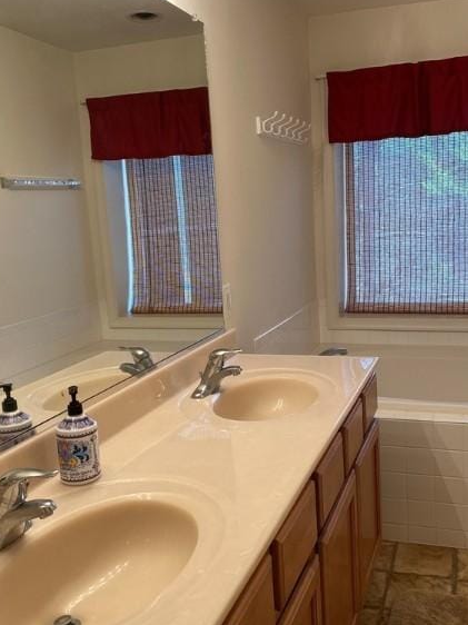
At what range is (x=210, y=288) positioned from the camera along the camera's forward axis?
2.21 metres

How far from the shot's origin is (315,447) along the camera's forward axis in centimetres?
139

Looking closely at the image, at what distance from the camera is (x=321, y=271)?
3.68 meters

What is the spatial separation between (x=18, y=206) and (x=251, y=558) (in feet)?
2.89

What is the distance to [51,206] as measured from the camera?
4.83ft

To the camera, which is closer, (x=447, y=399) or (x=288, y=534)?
(x=288, y=534)

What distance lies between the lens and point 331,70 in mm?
3444

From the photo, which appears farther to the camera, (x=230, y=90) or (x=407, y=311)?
(x=407, y=311)

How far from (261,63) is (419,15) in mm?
1118

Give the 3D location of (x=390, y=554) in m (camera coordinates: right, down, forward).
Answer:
(0.63, 0.97, 2.46)

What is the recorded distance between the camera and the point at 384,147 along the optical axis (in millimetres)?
3461

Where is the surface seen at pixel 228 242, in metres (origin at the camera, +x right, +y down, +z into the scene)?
(-0.02, -0.26, 2.35)

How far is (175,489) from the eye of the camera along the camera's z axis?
122cm

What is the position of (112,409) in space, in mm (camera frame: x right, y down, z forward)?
(-304, 245, 1581)

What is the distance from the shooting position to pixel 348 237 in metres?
3.63

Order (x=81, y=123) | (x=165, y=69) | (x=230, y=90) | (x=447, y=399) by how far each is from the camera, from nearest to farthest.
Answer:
(x=81, y=123) < (x=165, y=69) < (x=230, y=90) < (x=447, y=399)

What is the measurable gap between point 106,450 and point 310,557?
527mm

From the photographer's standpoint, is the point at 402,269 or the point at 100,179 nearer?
the point at 100,179

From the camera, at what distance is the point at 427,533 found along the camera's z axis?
8.17 ft

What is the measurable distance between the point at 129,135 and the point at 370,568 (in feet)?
5.13

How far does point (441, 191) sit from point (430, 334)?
811mm

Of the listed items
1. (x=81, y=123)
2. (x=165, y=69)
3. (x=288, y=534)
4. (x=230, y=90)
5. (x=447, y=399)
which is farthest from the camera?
(x=447, y=399)

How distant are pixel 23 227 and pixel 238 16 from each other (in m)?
1.56
